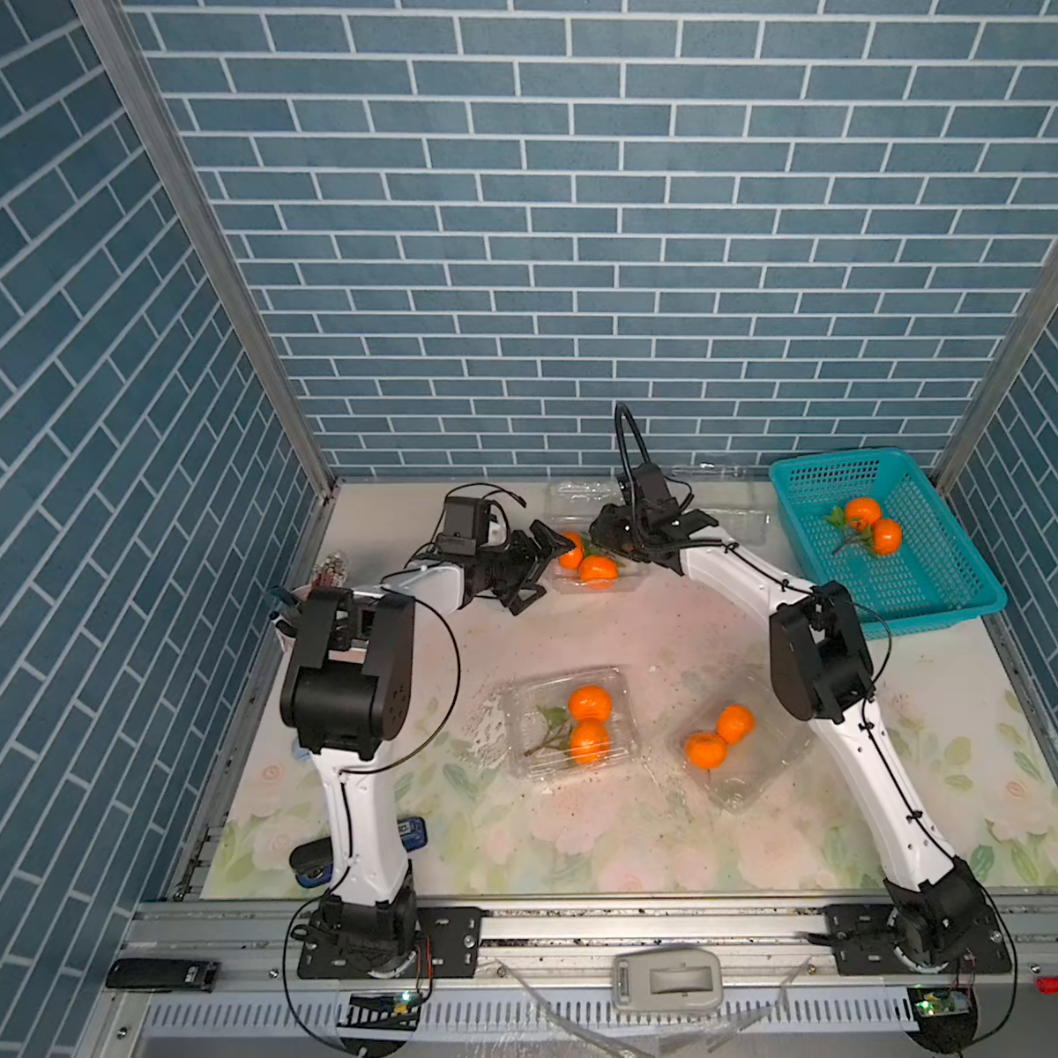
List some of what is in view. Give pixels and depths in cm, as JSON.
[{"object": "front left orange pair", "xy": [581, 729], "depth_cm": 86.6}, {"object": "middle orange pair with leaves", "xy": [860, 513], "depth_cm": 112.9}, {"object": "front right orange pair", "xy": [707, 750], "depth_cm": 85.6}, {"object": "grey box on rail", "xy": [657, 980], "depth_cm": 70.7}, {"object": "black device on rail", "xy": [145, 976], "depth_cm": 69.3}]
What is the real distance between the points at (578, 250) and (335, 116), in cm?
33.8
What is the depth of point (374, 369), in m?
1.078
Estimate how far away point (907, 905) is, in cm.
67.8
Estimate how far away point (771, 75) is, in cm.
76.2
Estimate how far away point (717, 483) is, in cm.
127.8
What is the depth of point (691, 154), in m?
0.828
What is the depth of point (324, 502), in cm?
126.3
